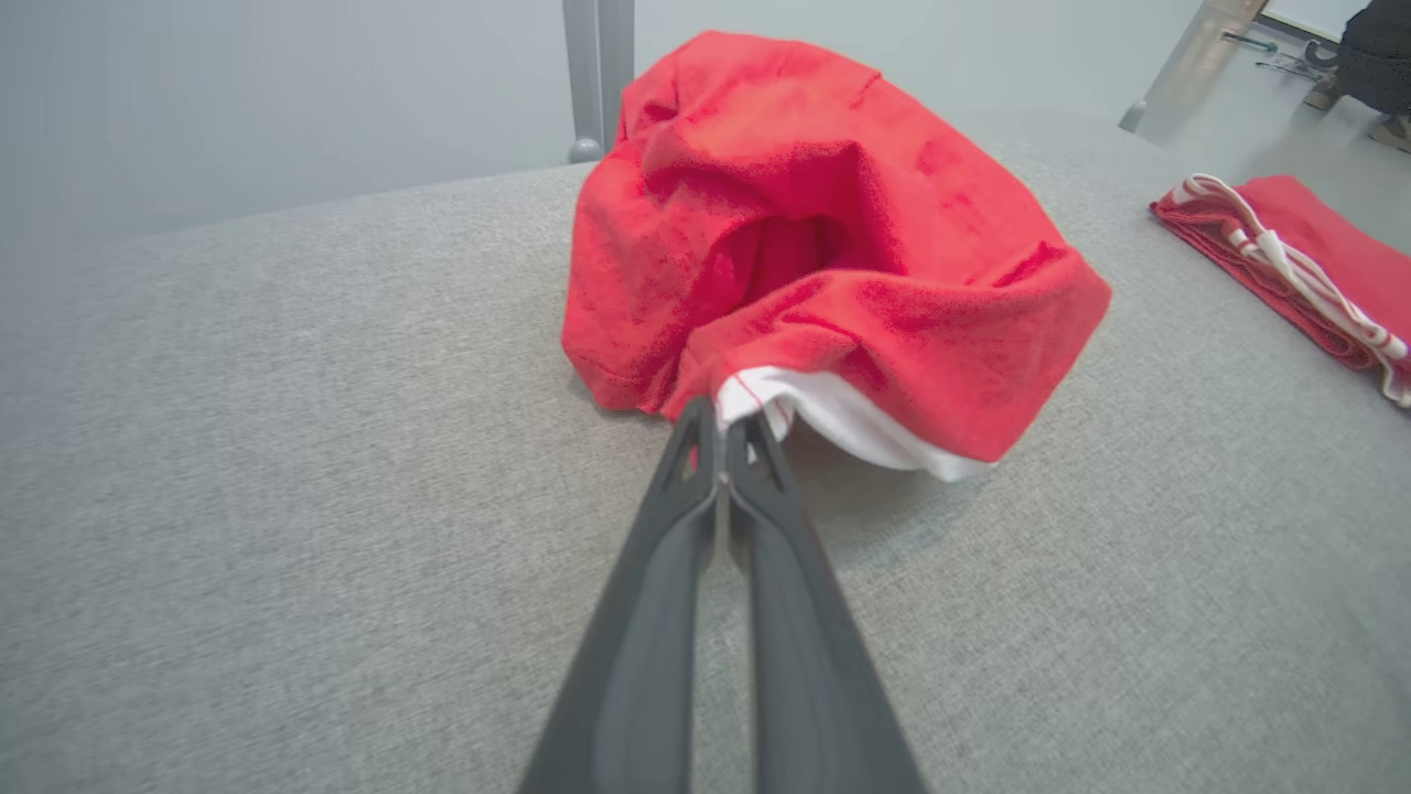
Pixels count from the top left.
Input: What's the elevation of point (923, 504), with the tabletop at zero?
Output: about 0.0in
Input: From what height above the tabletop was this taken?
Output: about 6.7in
